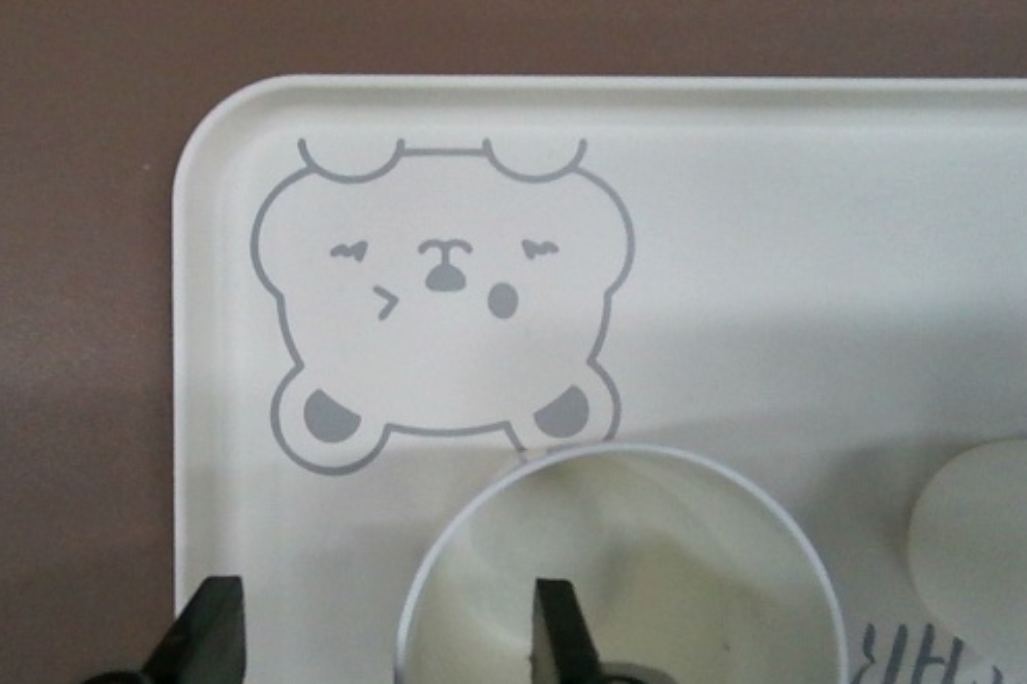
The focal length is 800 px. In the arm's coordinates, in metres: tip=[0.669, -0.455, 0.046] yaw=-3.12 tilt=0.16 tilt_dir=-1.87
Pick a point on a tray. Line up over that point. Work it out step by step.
Tray: pixel (191, 372)
Spot straight below the gripper: (386, 644)
Offset right in the picture ~ -0.051 m
Offset up in the picture ~ 0.058 m
Picture right, in the arm's axes = (cos(yaw), sin(yaw)) = (cos(-3.12), sin(-3.12)) = (-1.000, -0.022)
Picture up, in the arm's axes = (-sin(yaw), cos(yaw)) = (0.022, -1.000)
Move = offset right * picture right + offset up * picture up = -0.051 * (-1.000, -0.022) + 0.058 * (0.022, -1.000) = (0.052, -0.057) m
New position = tip + move = (0.669, -0.455) + (0.052, -0.057) = (0.721, -0.512) m
Length of the move = sqrt(0.052**2 + (-0.057)**2) = 0.077 m
Lined up before the move (within 0.02 m)? 0.077 >= 0.02, so no
